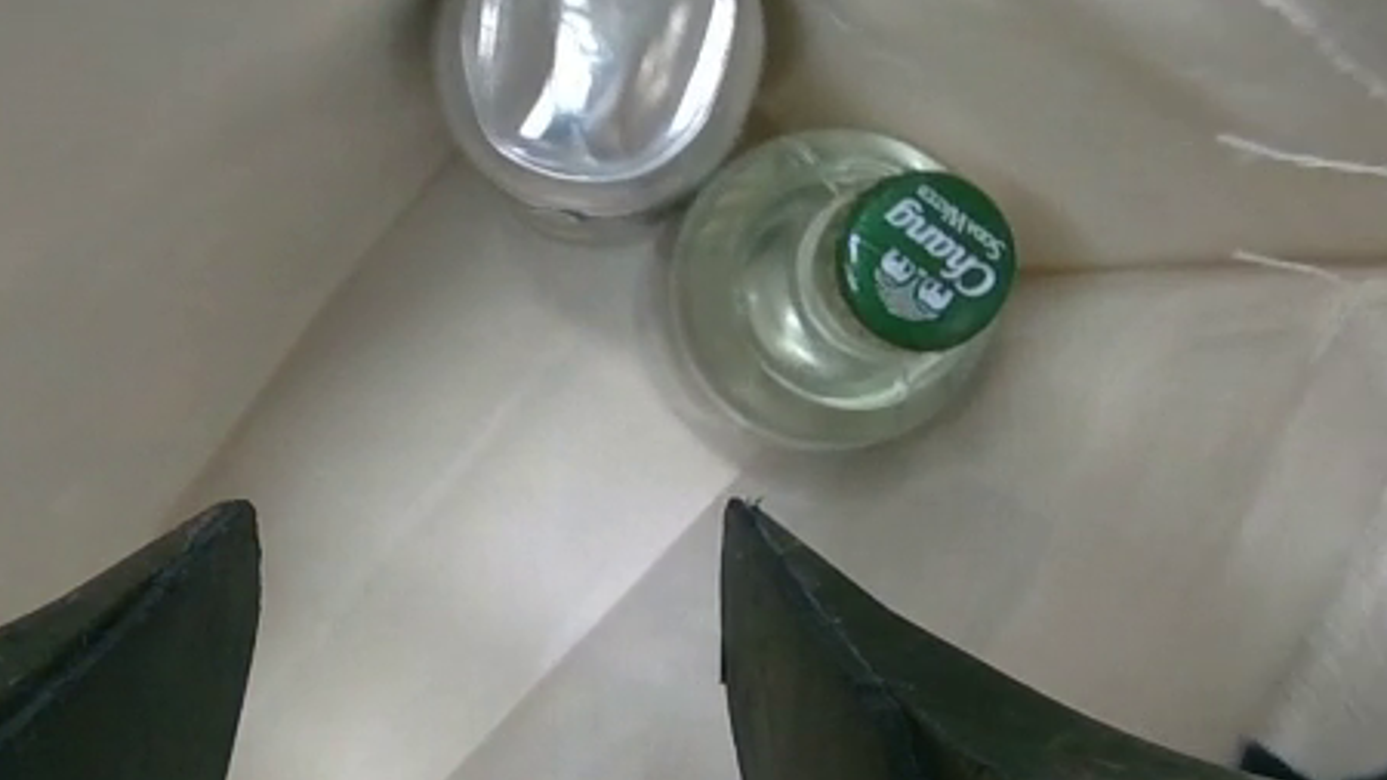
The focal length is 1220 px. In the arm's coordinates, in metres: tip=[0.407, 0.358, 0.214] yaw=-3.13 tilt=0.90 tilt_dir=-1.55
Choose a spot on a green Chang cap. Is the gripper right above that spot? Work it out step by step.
Green Chang cap: pixel (923, 248)
Spot straight below the gripper: (528, 464)
Offset right in the picture ≈ 0.063 m
Offset up in the picture ≈ 0.039 m
Picture right, in the arm's axes = (cos(yaw), sin(yaw)) = (cos(-3.13), sin(-3.13)) = (-1.000, -0.012)
Picture up, in the arm's axes = (-sin(yaw), cos(yaw)) = (0.012, -1.000)
Move = offset right × picture right + offset up × picture up = 0.063 × (-1.000, -0.012) + 0.039 × (0.012, -1.000) = (-0.063, -0.040) m
New position = tip + move = (0.407, 0.358) + (-0.063, -0.040) = (0.344, 0.318) m
Distance to move = √((-0.063)² + (-0.040)²) = 0.075 m
Lined up (within 0.02 m)? 0.075 ≥ 0.02, so no
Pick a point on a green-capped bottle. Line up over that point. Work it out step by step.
Green-capped bottle: pixel (842, 282)
Spot straight below the gripper: (528, 464)
Offset right in the picture ≈ 0.052 m
Offset up in the picture ≈ 0.035 m
Picture right, in the arm's axes = (cos(yaw), sin(yaw)) = (cos(-3.13), sin(-3.13)) = (-1.000, -0.012)
Picture up, in the arm's axes = (-sin(yaw), cos(yaw)) = (0.012, -1.000)
Move = offset right × picture right + offset up × picture up = 0.052 × (-1.000, -0.012) + 0.035 × (0.012, -1.000) = (-0.052, -0.036) m
New position = tip + move = (0.407, 0.358) + (-0.052, -0.036) = (0.355, 0.322) m
Distance to move = √((-0.052)² + (-0.036)²) = 0.063 m
Lined up to begin with (within 0.02 m)? 0.063 ≥ 0.02, so no
